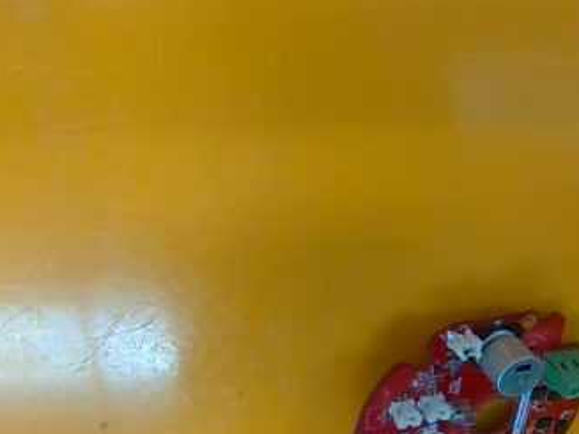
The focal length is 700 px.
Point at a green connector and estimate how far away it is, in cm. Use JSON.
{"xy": [572, 372], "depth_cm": 23.2}
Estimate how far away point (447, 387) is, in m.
0.232
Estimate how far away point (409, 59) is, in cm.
19.4
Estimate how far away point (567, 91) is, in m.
0.201
